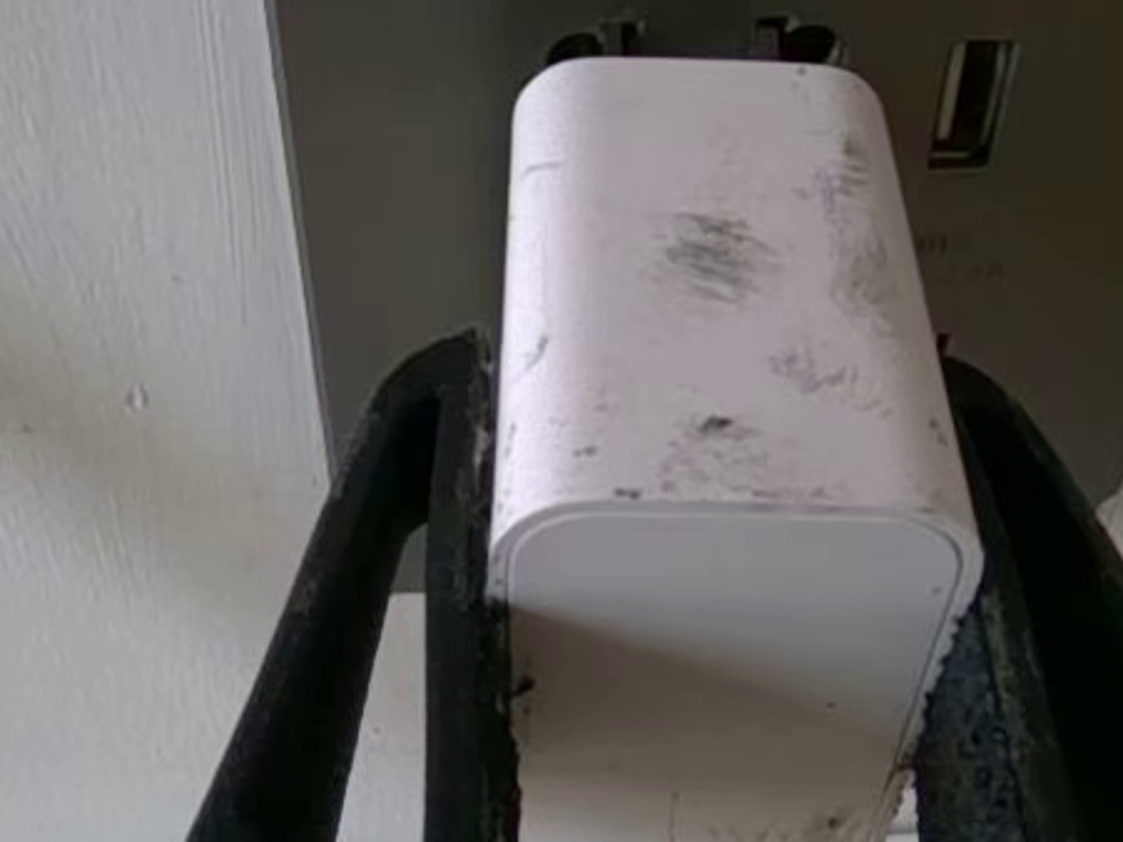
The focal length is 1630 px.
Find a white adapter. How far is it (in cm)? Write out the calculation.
Position in the image: (730, 484)
Edge pixels: (494, 506), (969, 506)
Apparent size = 969 - 494 = 475 px
Physical size: about 2.8 cm
Distance = focal length * physical size / apparent size = 1630 * 2.8 / 475 = 9.6 cm
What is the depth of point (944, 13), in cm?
13.6
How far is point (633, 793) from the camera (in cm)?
11.4
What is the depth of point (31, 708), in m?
0.205
